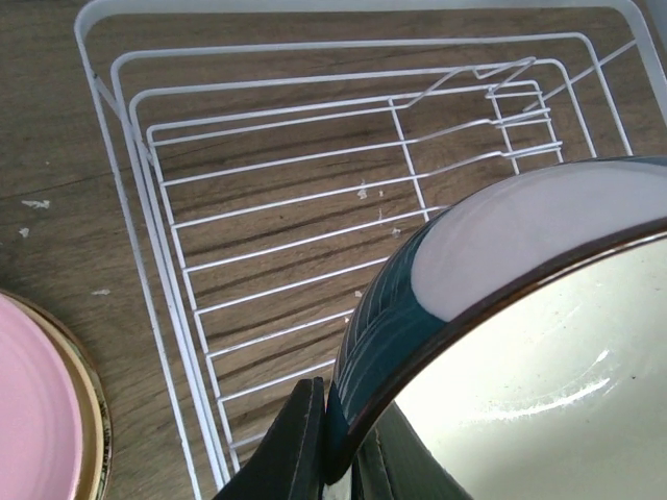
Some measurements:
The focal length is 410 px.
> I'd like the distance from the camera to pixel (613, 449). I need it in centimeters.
12.0
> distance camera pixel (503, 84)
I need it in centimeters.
41.9
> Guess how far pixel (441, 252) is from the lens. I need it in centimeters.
7.5
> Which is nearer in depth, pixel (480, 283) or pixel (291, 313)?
pixel (480, 283)
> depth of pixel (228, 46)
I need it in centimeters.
32.6
